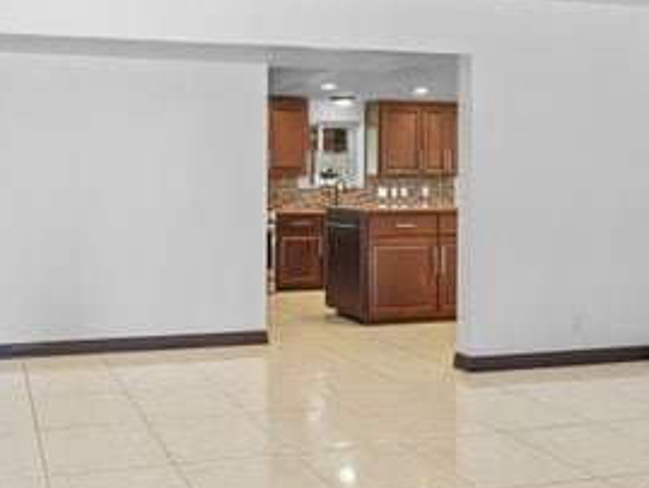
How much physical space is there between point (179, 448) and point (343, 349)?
237 cm

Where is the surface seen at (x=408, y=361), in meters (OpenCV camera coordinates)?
(0.53, 0.80, 5.30)

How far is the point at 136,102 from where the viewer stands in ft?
15.8

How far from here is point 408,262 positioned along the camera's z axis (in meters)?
6.60

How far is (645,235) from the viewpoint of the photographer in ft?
18.5

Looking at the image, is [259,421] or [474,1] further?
[474,1]

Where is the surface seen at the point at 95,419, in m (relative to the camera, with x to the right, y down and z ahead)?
(-1.20, 0.92, 3.58)

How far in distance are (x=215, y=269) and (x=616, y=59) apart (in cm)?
316

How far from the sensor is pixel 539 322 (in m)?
5.31

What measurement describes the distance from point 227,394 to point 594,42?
3.49m

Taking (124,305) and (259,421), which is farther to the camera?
(124,305)

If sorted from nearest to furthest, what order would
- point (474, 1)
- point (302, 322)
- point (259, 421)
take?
point (259, 421) < point (474, 1) < point (302, 322)

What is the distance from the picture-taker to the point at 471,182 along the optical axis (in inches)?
197

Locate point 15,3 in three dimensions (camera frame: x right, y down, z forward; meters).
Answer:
(-1.68, -1.32, 3.47)

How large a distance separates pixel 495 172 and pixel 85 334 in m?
3.00

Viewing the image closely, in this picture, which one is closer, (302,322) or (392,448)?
(392,448)

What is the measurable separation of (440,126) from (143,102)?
507 cm

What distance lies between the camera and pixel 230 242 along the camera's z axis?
527 centimetres

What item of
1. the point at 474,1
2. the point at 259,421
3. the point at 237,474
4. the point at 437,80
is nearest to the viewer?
the point at 237,474

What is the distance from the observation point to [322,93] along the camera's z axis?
339 inches

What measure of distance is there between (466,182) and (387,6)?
4.29ft

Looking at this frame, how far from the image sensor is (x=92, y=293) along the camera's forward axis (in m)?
4.77

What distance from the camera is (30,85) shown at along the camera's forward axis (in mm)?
4423
